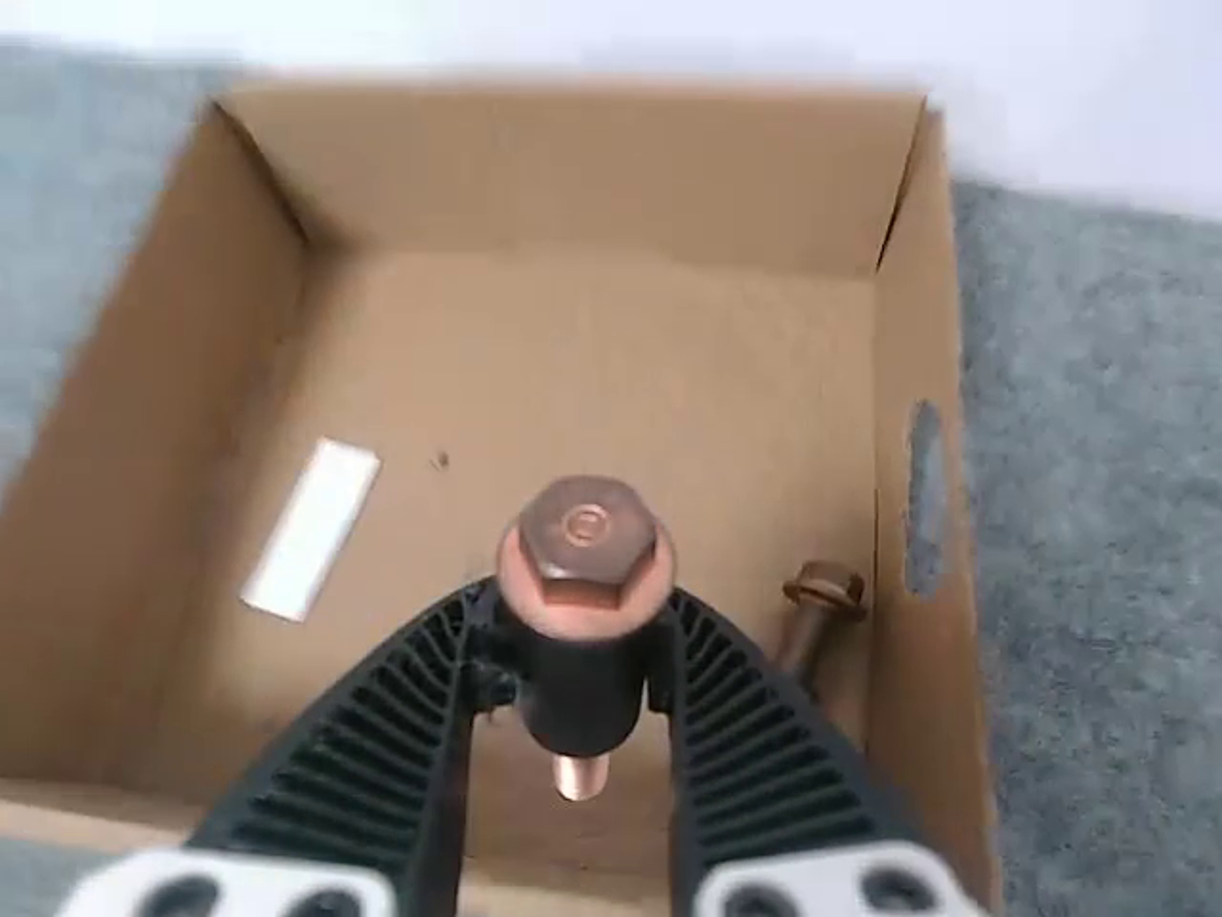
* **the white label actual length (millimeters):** 50
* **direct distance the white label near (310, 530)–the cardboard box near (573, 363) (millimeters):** 88
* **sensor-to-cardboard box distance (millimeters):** 258
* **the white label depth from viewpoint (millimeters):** 240
